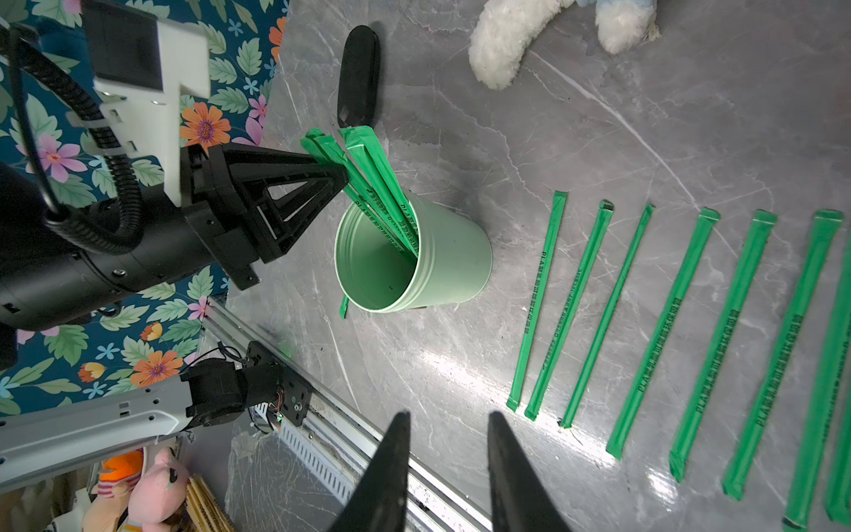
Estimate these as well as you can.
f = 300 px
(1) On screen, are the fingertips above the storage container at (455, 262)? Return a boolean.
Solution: false
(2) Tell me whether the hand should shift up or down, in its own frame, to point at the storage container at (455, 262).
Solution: down
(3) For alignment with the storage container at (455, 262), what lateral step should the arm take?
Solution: right 1.4 centimeters
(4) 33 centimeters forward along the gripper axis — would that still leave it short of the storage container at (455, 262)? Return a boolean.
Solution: false
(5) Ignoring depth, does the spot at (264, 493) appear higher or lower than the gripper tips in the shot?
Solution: lower
